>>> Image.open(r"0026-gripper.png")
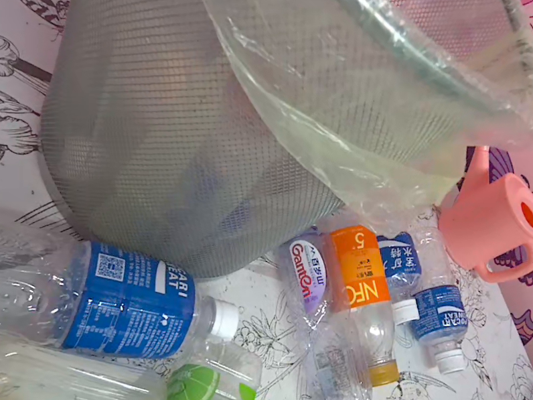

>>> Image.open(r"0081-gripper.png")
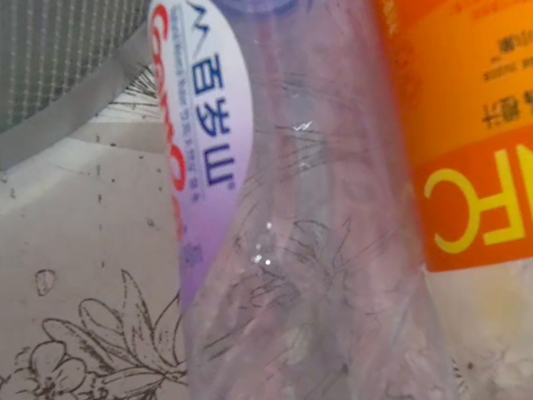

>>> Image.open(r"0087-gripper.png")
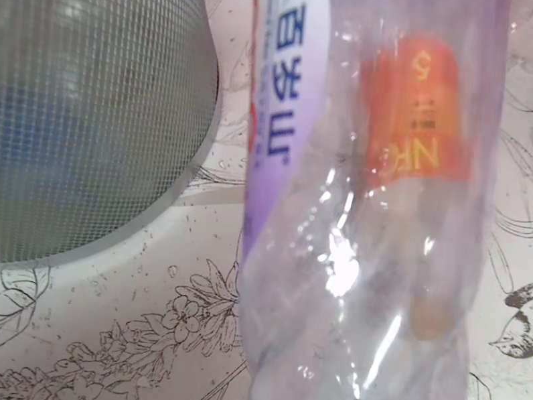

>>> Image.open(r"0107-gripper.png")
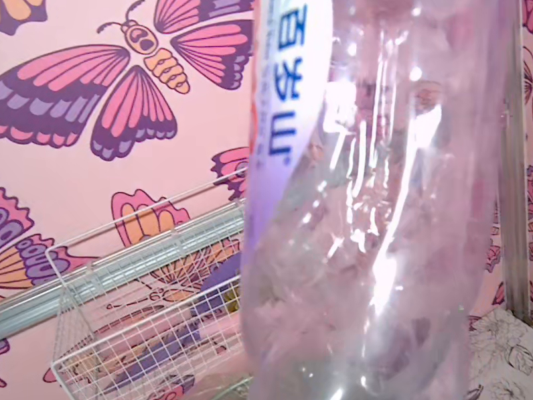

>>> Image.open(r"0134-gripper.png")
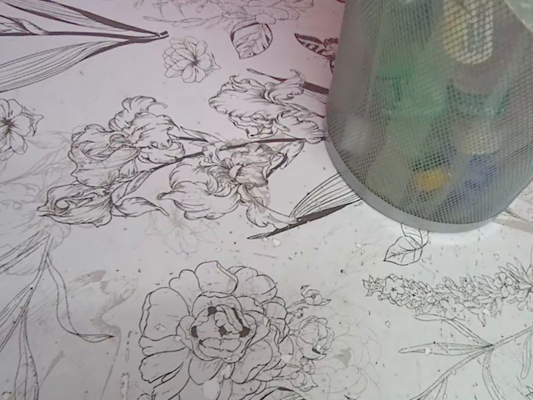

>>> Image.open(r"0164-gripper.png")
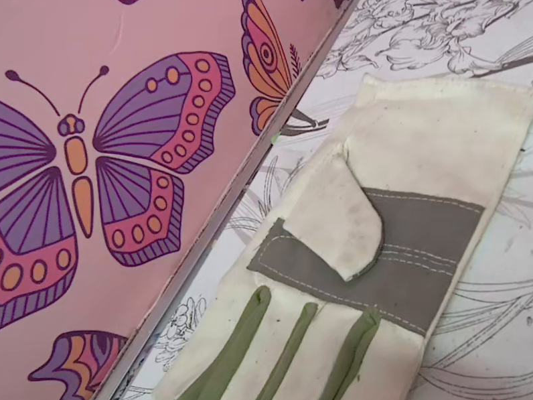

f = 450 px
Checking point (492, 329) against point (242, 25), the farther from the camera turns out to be point (242, 25).
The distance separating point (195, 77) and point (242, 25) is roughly 2.8 inches.
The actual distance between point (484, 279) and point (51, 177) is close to 10.9 inches.
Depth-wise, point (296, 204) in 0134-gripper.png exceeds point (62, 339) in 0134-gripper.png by 3.1 inches.
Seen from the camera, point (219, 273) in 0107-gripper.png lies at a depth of 25.2 inches.
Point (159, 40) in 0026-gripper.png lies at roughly 8.8 inches from the camera.
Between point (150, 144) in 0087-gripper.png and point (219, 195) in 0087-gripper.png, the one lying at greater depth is point (219, 195) in 0087-gripper.png.
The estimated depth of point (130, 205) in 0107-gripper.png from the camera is 23.1 inches.
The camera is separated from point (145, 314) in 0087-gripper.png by 10.4 inches.
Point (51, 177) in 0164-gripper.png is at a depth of 12.8 inches.
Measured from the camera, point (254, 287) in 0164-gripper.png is 10.6 inches away.
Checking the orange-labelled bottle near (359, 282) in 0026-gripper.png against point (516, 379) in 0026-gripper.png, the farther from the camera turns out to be point (516, 379) in 0026-gripper.png.
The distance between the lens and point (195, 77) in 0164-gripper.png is 15.8 inches.
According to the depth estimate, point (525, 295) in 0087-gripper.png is 9.5 inches from the camera.
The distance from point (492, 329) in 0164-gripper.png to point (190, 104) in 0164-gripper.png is 11.7 inches.
